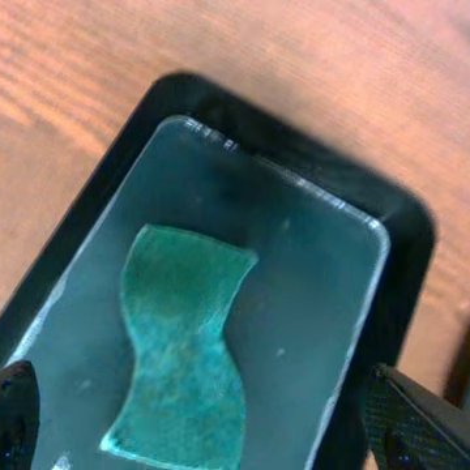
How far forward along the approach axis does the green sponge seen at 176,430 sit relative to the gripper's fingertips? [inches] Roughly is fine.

3 in

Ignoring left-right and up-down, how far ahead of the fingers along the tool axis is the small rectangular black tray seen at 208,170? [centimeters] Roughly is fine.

19 cm

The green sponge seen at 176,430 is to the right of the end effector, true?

No

